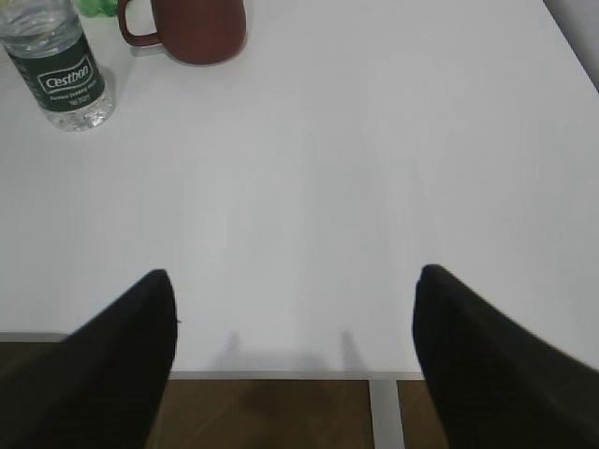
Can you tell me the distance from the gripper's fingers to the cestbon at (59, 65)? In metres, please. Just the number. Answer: 0.328
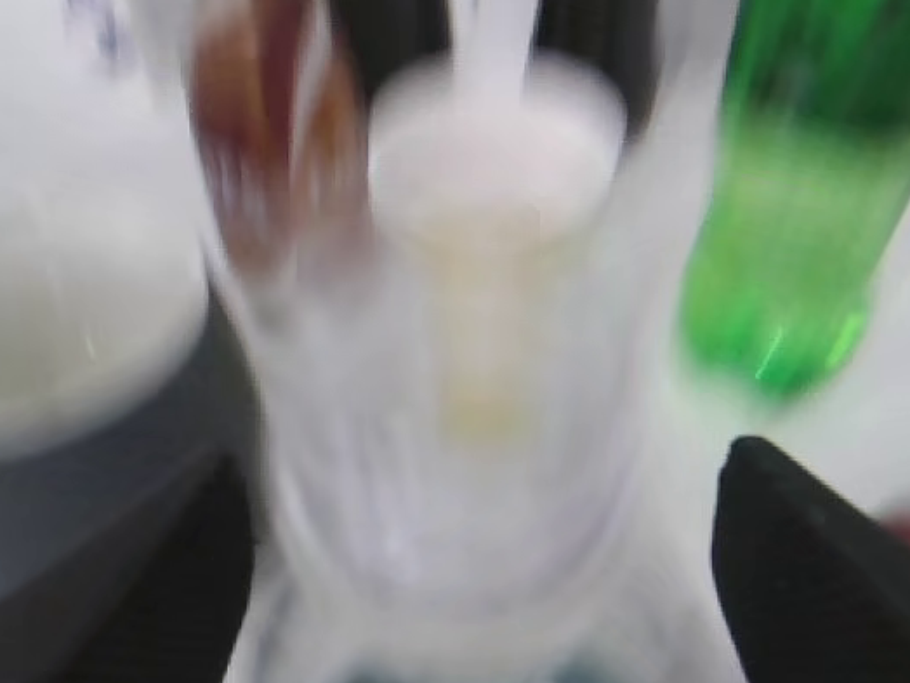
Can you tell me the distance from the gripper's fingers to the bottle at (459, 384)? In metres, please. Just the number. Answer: 0.199
